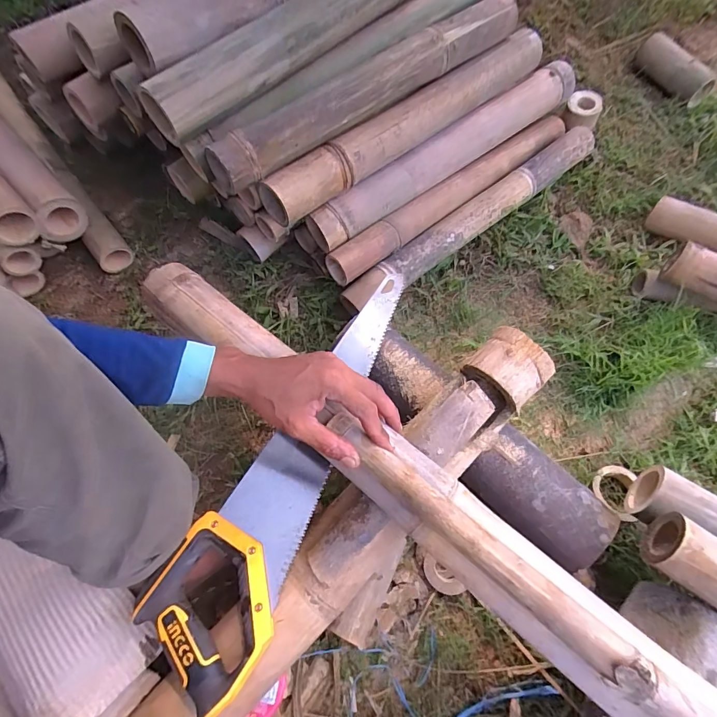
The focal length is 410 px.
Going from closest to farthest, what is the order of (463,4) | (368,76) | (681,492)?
(681,492) → (368,76) → (463,4)

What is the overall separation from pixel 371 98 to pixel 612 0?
1.062 m

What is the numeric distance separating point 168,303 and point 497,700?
63.0cm

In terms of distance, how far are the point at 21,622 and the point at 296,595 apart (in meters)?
0.282

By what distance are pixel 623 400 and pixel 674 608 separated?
0.296m

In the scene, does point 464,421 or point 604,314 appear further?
point 604,314

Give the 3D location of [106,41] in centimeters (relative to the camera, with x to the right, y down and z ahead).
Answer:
(-35.7, -44.9, 57.7)

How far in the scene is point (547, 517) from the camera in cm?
50.5

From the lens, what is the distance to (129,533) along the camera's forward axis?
356mm

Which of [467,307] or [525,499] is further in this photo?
[467,307]

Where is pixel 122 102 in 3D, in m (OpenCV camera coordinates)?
(-0.365, -0.395, 0.627)

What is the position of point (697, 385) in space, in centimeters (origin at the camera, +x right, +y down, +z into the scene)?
(54.4, 4.3, 65.3)

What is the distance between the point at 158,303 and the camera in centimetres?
51.4

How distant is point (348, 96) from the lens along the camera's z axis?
0.607m

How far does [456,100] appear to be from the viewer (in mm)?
699

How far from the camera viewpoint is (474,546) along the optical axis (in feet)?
1.142

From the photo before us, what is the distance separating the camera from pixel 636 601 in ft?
1.510

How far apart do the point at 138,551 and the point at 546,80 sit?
38.99 inches

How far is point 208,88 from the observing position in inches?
21.13

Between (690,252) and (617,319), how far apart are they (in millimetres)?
138

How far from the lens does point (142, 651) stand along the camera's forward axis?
1.422 ft

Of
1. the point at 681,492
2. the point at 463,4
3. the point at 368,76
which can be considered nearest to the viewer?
the point at 681,492

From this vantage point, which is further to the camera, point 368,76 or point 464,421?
point 368,76
